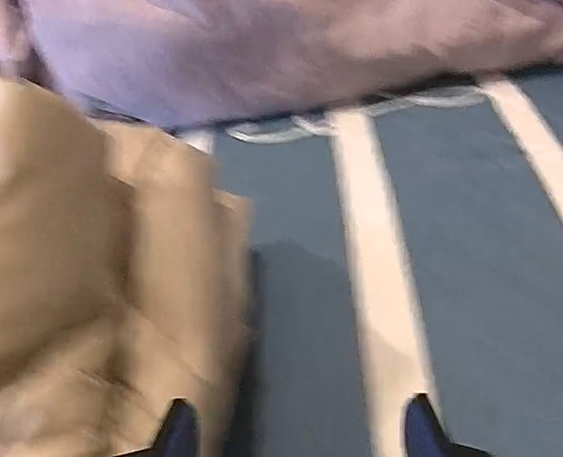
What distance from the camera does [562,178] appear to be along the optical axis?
0.296 metres

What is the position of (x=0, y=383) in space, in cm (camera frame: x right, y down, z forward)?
(-8.7, 4.5, 13.1)

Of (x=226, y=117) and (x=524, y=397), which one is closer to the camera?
(x=524, y=397)

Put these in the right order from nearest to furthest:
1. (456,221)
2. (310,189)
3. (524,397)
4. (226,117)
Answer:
1. (524,397)
2. (456,221)
3. (310,189)
4. (226,117)

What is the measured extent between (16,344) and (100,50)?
31.8cm

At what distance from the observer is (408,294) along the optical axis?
0.264 m

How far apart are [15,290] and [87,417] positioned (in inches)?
1.75

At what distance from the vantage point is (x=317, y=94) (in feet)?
1.317

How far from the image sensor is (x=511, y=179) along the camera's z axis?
30.6 centimetres

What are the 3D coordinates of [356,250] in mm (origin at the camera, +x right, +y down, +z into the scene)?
(45, 13, 296)

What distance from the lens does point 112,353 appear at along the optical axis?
15.6 centimetres

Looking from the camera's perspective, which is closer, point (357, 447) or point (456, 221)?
point (357, 447)

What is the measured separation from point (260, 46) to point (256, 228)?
0.149 meters

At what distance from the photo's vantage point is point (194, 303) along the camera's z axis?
176 millimetres

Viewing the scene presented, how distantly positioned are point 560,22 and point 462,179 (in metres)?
0.189

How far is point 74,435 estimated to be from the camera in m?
0.135

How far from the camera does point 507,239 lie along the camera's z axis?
0.895 feet

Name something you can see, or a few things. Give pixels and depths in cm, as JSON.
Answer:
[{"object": "jacket", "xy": [0, 281], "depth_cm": 13.0}]
